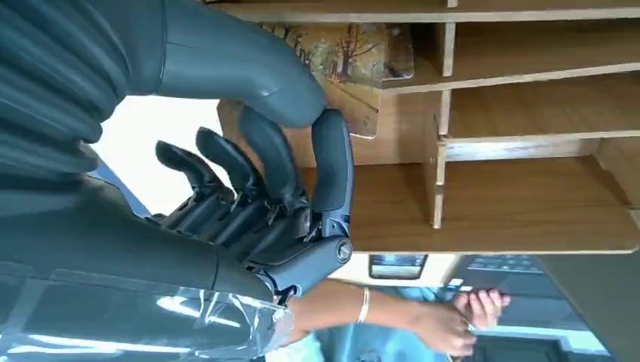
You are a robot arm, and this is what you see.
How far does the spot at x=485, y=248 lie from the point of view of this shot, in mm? 179 mm
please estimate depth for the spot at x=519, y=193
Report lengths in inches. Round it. 8 in
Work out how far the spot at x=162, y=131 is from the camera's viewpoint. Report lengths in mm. 317 mm
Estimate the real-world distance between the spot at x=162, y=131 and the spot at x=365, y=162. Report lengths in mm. 205 mm
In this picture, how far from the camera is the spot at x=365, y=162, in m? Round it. 0.24 m
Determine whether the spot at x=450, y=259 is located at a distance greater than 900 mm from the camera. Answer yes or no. No
